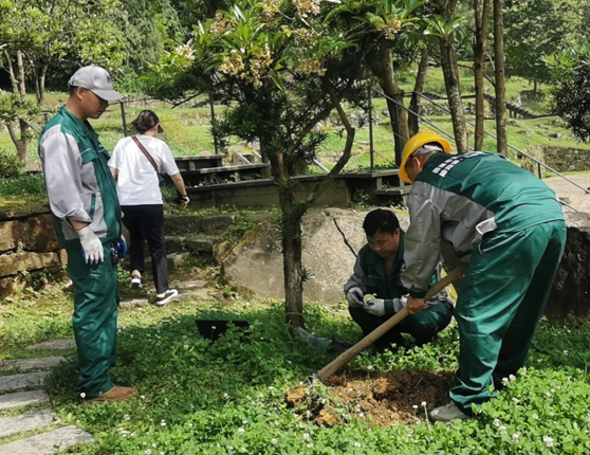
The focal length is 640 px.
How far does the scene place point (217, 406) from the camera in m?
3.92

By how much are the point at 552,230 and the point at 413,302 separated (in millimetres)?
953

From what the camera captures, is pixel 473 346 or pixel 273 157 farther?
pixel 273 157

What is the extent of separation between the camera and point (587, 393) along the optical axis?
12.7 feet

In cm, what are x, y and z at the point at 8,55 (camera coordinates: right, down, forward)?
(-543, -326, 1215)

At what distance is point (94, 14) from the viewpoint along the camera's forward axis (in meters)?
12.7

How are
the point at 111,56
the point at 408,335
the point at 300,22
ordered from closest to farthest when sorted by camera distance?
the point at 300,22 < the point at 408,335 < the point at 111,56

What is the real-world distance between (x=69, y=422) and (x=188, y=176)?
6830 mm

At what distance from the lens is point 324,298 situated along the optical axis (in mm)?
7521

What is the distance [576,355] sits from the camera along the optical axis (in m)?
4.69

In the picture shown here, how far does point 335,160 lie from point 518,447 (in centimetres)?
2209

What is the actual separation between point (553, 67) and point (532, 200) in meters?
2.09

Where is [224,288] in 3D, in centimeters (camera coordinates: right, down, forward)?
(-84, 72, 763)

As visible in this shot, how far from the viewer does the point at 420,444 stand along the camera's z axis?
3448 millimetres

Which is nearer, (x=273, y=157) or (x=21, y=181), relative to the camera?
(x=273, y=157)

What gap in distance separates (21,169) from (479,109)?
7.03 metres

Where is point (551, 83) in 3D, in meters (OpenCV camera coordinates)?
(2.34, -1.31, 5.84)

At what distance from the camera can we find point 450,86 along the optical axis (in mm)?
8194

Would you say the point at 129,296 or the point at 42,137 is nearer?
the point at 42,137

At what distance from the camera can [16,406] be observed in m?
4.28

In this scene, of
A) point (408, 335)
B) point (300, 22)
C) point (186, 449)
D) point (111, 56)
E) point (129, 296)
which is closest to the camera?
point (186, 449)

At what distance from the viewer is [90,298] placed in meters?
4.22

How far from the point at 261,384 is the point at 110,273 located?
128 centimetres
